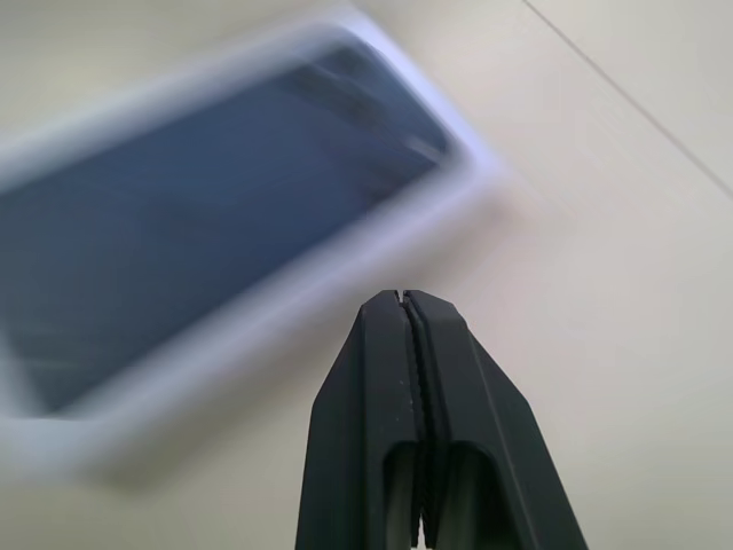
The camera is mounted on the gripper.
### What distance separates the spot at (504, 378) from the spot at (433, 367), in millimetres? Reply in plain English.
approx 12 millimeters

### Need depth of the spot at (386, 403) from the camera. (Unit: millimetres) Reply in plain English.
It's about 62 millimeters away.

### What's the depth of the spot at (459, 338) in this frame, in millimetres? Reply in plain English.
Depth: 73 millimeters.

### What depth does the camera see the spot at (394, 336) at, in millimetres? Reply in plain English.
Close to 74 millimeters.

